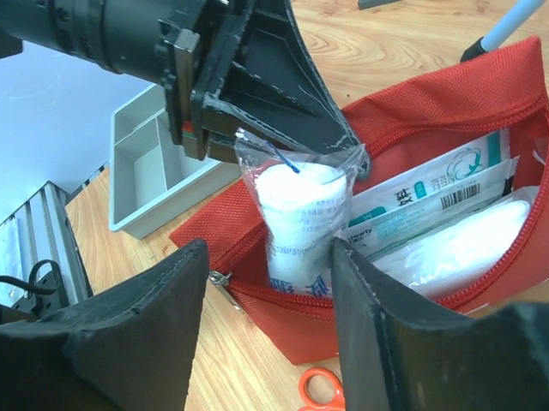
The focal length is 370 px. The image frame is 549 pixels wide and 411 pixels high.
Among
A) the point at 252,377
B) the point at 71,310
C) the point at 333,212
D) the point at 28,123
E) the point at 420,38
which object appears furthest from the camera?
the point at 28,123

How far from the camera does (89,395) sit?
0.065 metres

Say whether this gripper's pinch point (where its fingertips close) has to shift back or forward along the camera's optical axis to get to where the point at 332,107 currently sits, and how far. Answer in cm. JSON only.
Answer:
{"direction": "forward", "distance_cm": 2.7}

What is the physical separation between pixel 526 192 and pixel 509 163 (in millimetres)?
15

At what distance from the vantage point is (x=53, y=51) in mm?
484

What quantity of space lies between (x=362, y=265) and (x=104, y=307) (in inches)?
2.76

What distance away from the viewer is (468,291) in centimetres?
14.3

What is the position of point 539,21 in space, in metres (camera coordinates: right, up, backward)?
(0.222, 0.154, -0.300)

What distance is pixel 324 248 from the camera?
0.469 ft

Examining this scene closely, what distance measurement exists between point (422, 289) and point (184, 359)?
10.3 cm

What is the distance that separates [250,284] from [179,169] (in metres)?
0.281

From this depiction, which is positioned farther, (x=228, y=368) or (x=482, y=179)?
(x=228, y=368)

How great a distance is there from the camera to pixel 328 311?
148 mm

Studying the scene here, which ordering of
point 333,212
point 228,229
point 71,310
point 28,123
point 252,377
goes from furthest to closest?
1. point 28,123
2. point 252,377
3. point 228,229
4. point 333,212
5. point 71,310

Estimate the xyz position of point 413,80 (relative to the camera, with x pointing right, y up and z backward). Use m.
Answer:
(0.061, 0.055, -0.159)

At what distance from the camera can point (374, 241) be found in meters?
0.189

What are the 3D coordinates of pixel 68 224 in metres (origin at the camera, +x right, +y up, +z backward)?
(-0.272, -0.025, -0.488)

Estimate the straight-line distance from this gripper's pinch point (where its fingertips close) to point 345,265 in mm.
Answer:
46

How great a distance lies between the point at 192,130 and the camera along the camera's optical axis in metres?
0.172

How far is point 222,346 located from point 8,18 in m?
0.233

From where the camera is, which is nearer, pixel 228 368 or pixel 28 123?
pixel 228 368

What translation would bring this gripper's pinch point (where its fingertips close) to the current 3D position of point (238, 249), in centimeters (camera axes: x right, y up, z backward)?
(-1.2, -0.2, -0.8)

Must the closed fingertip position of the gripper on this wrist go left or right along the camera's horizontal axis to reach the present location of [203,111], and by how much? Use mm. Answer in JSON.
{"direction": "left", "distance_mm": 26}

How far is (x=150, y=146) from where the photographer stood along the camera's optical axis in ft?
1.538

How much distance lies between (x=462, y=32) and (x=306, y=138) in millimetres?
264

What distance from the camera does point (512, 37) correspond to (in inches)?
11.99

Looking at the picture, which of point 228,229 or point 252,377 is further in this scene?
point 252,377
